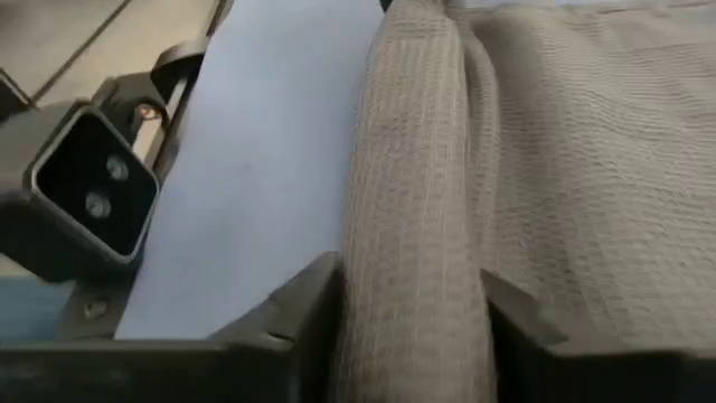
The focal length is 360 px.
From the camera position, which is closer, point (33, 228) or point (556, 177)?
point (33, 228)

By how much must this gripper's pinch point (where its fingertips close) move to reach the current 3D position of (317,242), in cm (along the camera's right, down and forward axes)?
(-2.6, -0.4, 2.4)

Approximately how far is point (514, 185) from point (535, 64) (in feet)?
0.245

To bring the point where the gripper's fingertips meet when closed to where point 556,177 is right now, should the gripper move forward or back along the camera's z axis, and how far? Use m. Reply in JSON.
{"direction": "forward", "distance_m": 0.024}

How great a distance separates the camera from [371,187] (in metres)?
0.103

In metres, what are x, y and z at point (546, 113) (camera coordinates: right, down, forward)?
(0.079, -0.038, 0.152)

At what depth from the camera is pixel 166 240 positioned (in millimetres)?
141

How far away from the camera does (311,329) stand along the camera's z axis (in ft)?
0.217

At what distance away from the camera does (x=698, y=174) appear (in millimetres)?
132

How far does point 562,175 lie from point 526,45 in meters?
0.089

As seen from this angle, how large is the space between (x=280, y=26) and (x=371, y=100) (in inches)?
6.53

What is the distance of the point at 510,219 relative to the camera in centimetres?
12.8

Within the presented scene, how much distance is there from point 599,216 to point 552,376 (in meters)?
0.083

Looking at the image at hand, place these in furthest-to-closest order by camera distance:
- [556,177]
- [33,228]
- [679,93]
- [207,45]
[207,45] > [679,93] > [556,177] > [33,228]

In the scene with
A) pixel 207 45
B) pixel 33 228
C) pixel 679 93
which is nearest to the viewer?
pixel 33 228

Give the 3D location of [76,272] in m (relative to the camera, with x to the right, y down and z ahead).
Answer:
(-0.096, 0.024, 0.123)

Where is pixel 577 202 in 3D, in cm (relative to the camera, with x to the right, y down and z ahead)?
(7.5, 0.0, 12.4)

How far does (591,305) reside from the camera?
0.104m

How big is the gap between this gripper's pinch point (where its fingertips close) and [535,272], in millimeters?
46

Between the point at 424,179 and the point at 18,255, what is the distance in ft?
0.418

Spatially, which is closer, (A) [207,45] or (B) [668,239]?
(B) [668,239]

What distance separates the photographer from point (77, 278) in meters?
0.125

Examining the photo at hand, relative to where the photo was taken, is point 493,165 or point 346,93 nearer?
point 493,165

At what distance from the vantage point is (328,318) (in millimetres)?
80

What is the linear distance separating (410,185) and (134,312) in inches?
4.01

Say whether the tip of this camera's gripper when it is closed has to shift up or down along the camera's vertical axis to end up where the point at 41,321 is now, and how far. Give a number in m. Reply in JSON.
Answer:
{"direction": "down", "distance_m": 0.023}

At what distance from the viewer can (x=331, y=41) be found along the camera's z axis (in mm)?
232
